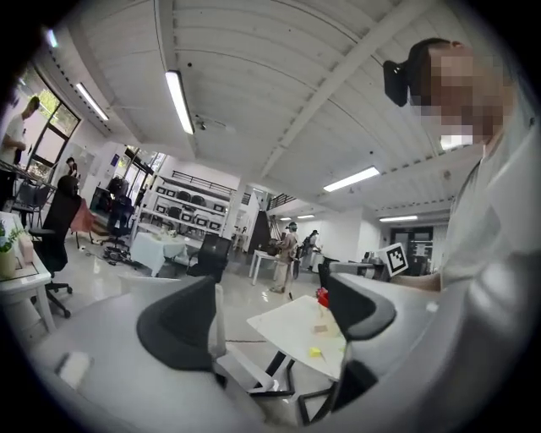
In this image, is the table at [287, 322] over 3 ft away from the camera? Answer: no
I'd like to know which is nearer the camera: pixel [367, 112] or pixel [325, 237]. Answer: pixel [367, 112]
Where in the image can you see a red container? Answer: [322, 296]
